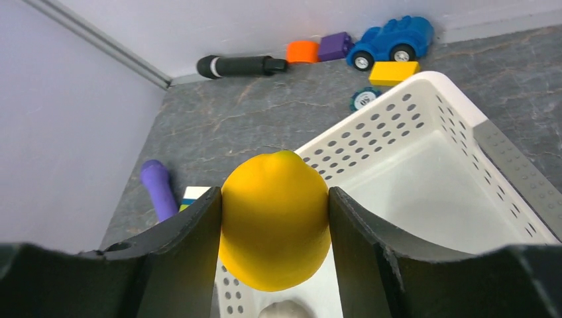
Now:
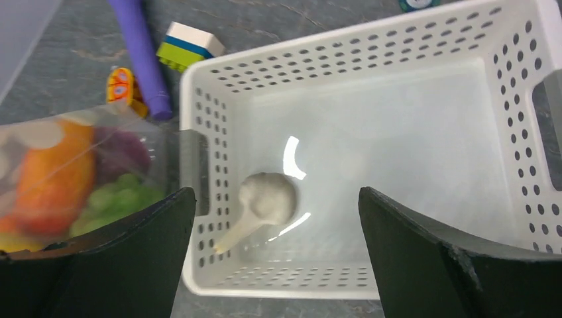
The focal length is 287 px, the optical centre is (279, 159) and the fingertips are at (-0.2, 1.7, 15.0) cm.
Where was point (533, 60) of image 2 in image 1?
[459, 123]
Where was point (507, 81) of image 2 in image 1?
[461, 144]
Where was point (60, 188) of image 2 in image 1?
out of view
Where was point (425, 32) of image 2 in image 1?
[375, 123]
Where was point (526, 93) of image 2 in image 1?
[476, 151]
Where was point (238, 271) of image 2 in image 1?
out of view
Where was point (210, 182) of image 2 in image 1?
out of view
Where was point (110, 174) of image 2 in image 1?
out of view
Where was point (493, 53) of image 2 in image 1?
[440, 124]
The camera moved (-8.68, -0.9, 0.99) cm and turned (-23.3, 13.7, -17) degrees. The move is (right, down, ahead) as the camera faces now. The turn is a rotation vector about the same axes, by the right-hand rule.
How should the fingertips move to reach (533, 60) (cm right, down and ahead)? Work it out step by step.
Match in image 1: (459, 123)
Lens distortion: small
With the camera's turn undone = (459, 123) rotated by (23.3, -13.7, 17) degrees = (406, 52)
Disparity in x = 406 − 533 = -127 px
Pixels from centre = 406 − 279 = 127 px
Depth = (focal length × move right − pixels from centre × move ahead) / disparity = (287 × (-8.68) − 127 × 0.99) / (-127) = (-2491.16 − 125.73) / (-127) = -2616.89 / (-127) = 20.6 cm
Right of the camera ≈ 18.4 cm
Down from the camera ≈ -7.2 cm
From the fingertips = (right, down, depth) − fingertips = (18.4, -7.2, 20.6) − (-0.2, 1.7, 15.0) = (18.6, -8.9, 5.6) cm
Is that point where the fingertips would close? no
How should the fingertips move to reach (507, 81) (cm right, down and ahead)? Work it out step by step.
Match in image 1: (461, 144)
Lens distortion: small
With the camera's turn undone = (461, 144) rotated by (23.3, -13.7, 17) degrees = (398, 72)
Disparity in x = 398 − 507 = -109 px
Pixels from centre = 398 − 279 = 119 px
Depth = (focal length × move right − pixels from centre × move ahead) / disparity = (287 × (-8.68) − 119 × 0.99) / (-109) = (-2491.16 − 117.81) / (-109) = -2608.97 / (-109) = 23.9 cm
Right of the camera ≈ 19.2 cm
Down from the camera ≈ -6.6 cm
From the fingertips = (right, down, depth) − fingertips = (19.2, -6.6, 23.9) − (-0.2, 1.7, 15.0) = (19.4, -8.3, 8.9) cm
Is that point where the fingertips would close? no
